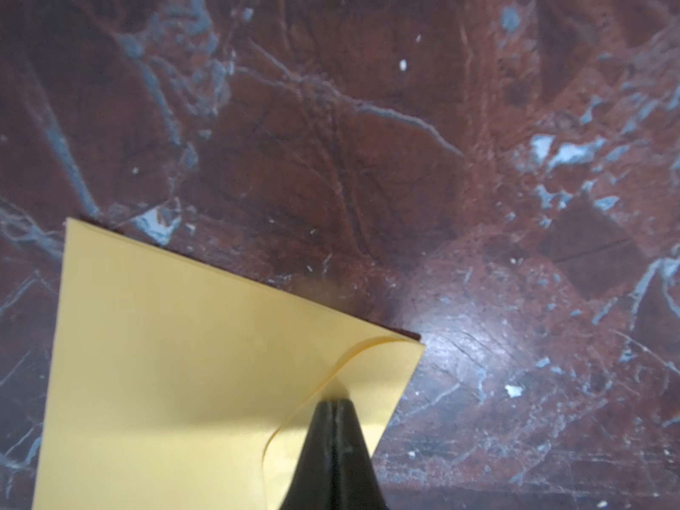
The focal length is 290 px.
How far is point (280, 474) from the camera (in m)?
0.104
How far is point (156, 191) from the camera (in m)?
0.079
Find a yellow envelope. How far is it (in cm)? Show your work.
Location: (199, 362)
Edges: (51, 364), (395, 405)
Size in the image = √((395 - 51)² + (405 - 364)²) = 346 px
Actual size ≈ 11.4 cm
Depth = focal length × actual size / size in the image = 290 × 11.4 / 346 = 9.6 cm
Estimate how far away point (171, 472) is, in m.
0.104
